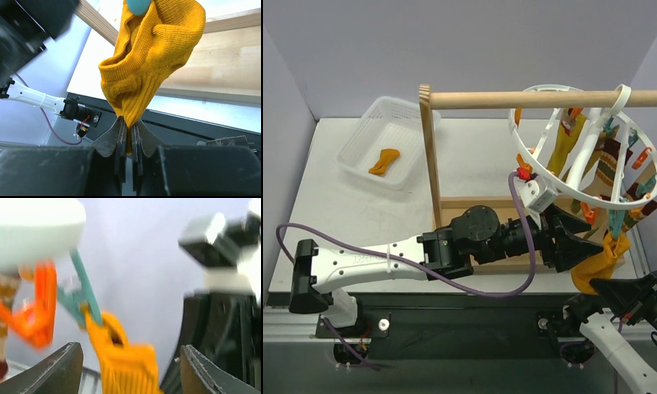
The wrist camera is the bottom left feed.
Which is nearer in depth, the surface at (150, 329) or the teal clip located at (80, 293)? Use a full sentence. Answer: In the comparison between the surface at (150, 329) and the teal clip located at (80, 293), the closer to the camera is the teal clip located at (80, 293).
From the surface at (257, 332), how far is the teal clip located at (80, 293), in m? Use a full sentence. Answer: Between the surface at (257, 332) and the teal clip located at (80, 293), the distance is 0.134 metres.
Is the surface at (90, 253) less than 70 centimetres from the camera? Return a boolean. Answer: True
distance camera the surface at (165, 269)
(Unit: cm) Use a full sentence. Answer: The range from the camera to the surface at (165, 269) is 54.8 centimetres.
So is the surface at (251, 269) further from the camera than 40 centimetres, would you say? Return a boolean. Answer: False
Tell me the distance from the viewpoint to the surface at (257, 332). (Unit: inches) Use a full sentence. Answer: In this image, the depth of the surface at (257, 332) is roughly 8.8 inches.
